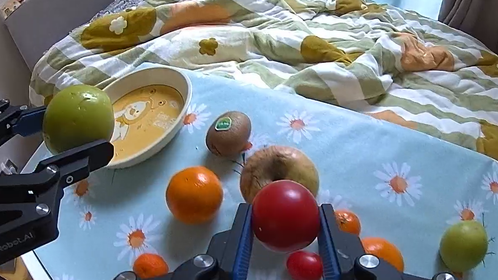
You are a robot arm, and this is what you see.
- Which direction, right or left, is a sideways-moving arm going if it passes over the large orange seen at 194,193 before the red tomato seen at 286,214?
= right
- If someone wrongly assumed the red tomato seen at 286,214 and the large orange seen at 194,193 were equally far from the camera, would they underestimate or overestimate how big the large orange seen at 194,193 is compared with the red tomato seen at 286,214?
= underestimate
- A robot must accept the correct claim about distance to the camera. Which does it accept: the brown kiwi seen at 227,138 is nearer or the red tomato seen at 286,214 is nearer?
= the red tomato is nearer
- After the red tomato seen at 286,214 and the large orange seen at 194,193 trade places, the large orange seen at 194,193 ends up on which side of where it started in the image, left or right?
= right
